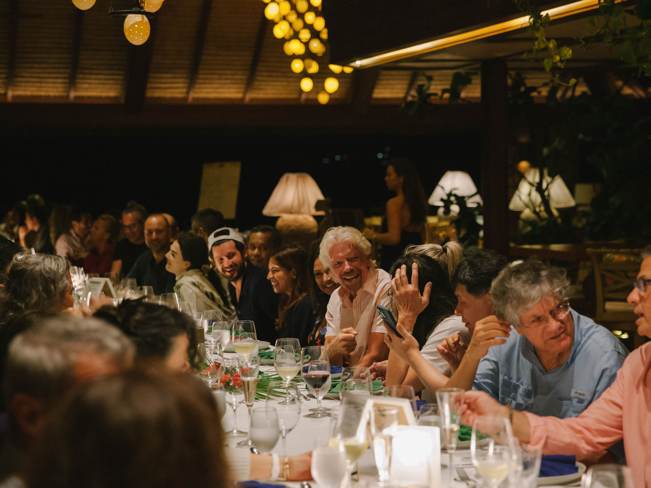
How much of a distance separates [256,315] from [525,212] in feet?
18.6

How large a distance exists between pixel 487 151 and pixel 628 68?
1263mm

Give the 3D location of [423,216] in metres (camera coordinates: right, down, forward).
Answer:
(0.88, -0.25, 6.10)

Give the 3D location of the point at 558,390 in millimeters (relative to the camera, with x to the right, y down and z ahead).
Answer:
(777, 490, 2244)

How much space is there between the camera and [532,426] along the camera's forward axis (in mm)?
1929

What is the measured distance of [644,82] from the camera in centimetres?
684

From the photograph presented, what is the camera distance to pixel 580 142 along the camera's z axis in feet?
35.0

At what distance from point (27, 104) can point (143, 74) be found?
1739 mm

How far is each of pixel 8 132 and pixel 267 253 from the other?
6325mm

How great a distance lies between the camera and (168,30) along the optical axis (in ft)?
30.6

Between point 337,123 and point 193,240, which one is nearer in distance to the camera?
point 193,240

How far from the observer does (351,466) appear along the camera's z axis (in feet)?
4.97

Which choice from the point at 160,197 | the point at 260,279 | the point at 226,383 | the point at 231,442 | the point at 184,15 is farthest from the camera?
the point at 160,197

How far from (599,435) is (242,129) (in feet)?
29.6

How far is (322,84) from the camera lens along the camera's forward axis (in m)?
10.1

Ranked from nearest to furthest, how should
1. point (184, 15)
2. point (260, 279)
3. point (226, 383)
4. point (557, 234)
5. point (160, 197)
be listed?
point (226, 383)
point (260, 279)
point (557, 234)
point (184, 15)
point (160, 197)

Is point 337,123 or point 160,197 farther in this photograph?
point 160,197

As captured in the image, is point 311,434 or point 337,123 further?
point 337,123

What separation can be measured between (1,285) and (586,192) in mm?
9123

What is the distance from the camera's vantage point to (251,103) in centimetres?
1029

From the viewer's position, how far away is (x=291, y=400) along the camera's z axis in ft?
6.77

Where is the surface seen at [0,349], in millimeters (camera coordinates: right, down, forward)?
(-792, 257, 1660)

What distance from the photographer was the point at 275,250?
4.40 meters
